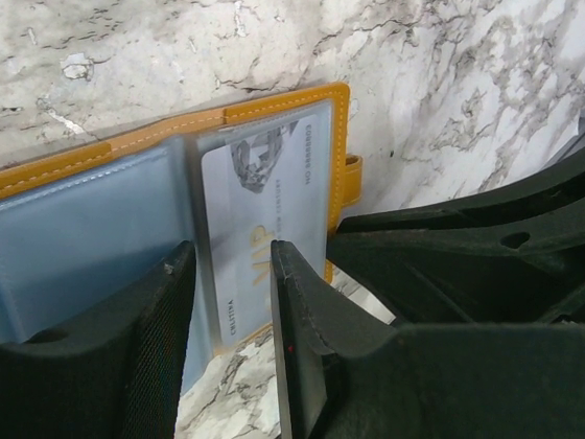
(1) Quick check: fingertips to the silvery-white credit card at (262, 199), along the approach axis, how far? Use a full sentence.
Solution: The approach depth from the fingertips to the silvery-white credit card at (262, 199) is about 23 mm.
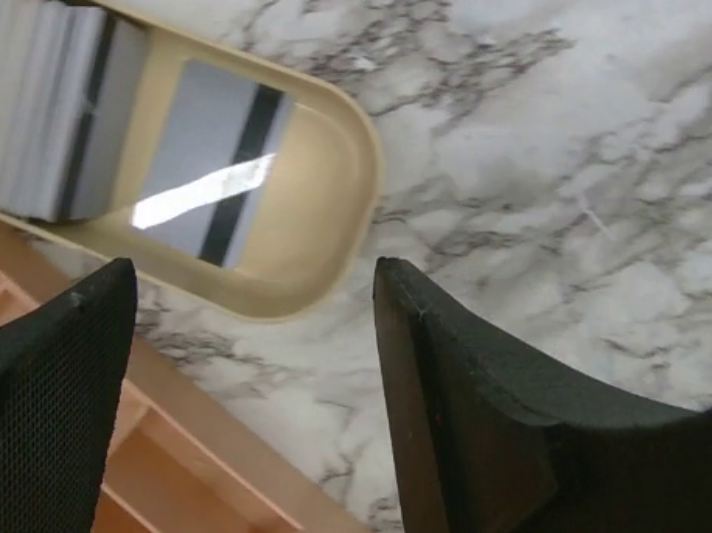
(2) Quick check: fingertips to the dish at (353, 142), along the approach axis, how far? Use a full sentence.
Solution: The approach depth from the fingertips to the dish at (353, 142) is about 130 mm.
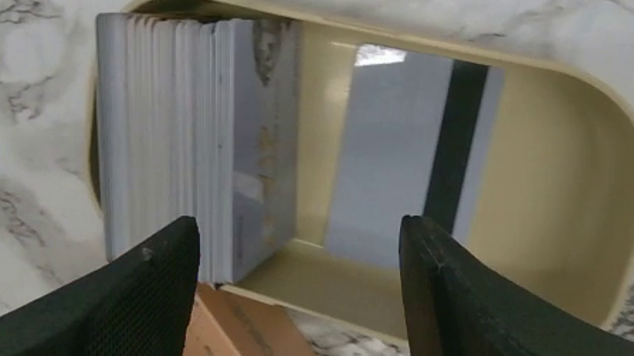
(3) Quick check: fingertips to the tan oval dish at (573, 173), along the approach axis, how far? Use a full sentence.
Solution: The approach depth from the fingertips to the tan oval dish at (573, 173) is about 53 mm.
